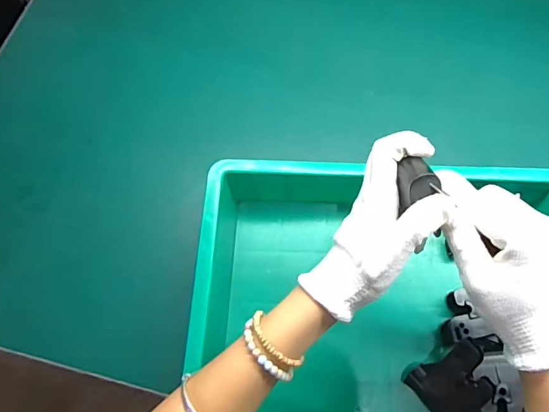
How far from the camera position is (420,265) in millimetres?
457

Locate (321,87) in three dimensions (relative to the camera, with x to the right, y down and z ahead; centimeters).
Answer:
(6.2, -15.3, 57.5)

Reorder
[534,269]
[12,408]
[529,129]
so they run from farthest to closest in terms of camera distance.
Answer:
1. [12,408]
2. [529,129]
3. [534,269]

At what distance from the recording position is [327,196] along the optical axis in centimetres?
47.1

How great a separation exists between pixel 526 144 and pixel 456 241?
30.2 centimetres

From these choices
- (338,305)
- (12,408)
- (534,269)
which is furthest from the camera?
(12,408)

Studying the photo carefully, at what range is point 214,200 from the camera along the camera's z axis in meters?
0.43

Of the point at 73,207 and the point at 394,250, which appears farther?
the point at 73,207

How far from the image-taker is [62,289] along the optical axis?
0.50 m

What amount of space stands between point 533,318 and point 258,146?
36.5cm

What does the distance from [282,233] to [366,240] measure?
185 mm

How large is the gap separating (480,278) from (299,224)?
232 millimetres

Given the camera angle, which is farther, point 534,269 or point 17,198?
point 17,198

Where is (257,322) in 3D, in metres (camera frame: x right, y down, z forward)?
(-0.011, 0.085, 0.333)

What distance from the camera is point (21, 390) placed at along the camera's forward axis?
4.082ft

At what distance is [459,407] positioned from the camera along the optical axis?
39.1 cm

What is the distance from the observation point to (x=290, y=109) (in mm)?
569

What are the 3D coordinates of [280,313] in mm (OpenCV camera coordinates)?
(6, 77, 326)

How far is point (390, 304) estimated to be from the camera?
1.492ft

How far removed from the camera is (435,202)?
0.28 m

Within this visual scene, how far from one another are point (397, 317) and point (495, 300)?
0.18m

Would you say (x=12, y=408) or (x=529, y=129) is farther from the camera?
(x=12, y=408)

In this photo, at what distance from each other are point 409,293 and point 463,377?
0.10 meters
